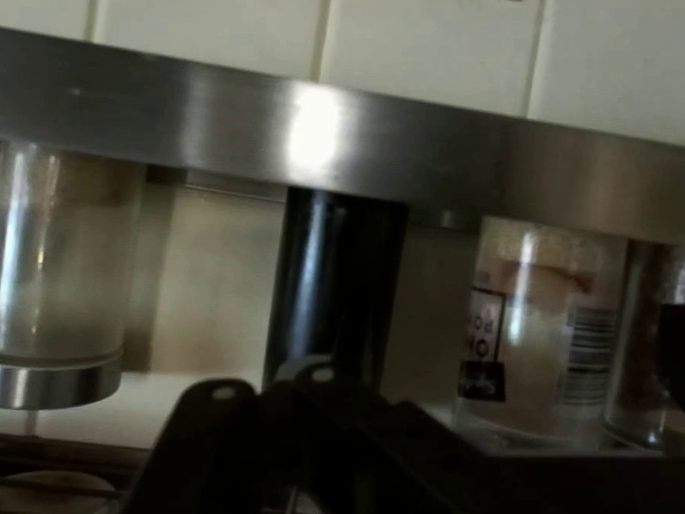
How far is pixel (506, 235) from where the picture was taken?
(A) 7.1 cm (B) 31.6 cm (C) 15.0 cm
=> C
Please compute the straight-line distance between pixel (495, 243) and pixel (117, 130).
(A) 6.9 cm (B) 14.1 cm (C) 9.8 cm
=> C
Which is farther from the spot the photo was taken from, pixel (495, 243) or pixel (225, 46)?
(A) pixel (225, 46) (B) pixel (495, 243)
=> A
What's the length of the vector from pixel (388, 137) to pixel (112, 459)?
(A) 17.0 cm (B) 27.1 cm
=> A
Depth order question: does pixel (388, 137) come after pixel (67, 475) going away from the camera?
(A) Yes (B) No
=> B
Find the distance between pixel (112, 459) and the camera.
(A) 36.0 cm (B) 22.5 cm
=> B
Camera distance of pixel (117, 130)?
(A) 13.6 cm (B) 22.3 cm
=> A
